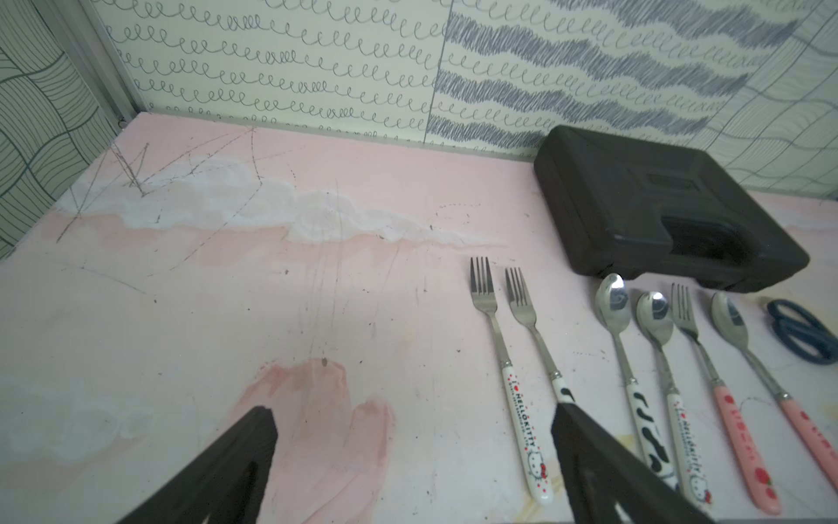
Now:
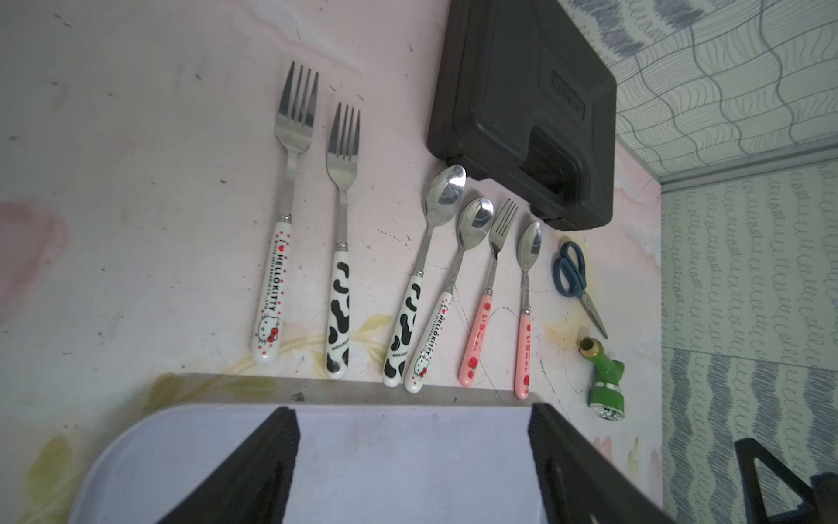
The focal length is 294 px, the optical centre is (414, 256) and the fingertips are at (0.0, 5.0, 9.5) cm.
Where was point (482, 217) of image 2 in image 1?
[659, 308]
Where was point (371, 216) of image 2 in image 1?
[562, 343]
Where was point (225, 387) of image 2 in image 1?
out of view
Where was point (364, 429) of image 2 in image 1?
out of view
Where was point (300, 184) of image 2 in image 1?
[503, 334]
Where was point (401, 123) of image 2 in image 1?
[548, 263]
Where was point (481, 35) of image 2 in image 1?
[579, 182]
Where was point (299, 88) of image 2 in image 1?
[479, 271]
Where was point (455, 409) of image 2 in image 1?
out of view
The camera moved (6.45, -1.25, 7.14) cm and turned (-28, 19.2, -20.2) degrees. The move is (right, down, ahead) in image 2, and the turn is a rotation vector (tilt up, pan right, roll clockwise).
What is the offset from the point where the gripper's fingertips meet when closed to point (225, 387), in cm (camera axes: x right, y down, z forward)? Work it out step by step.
Match in image 1: out of view, so can't triangulate
Estimated depth ≈ 17.4 cm
Right of the camera ≈ -11.2 cm
Down from the camera ≈ 7.2 cm
From the fingertips = (right, down, depth) - fingertips = (-11.2, 7.2, 17.4) - (0.0, 5.0, 9.5) = (-11.2, 2.2, 7.9) cm
If I closed now, would that point be between the fingertips? no
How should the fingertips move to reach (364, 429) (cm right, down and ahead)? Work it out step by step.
Match in image 1: out of view, so can't triangulate
Estimated depth ≈ 21.8 cm
Right of the camera ≈ -3.7 cm
Down from the camera ≈ 12.0 cm
From the fingertips = (right, down, depth) - fingertips = (-3.7, 12.0, 21.8) - (0.0, 5.0, 9.5) = (-3.7, 7.0, 12.3) cm
If I closed now, would that point be between the fingertips? no
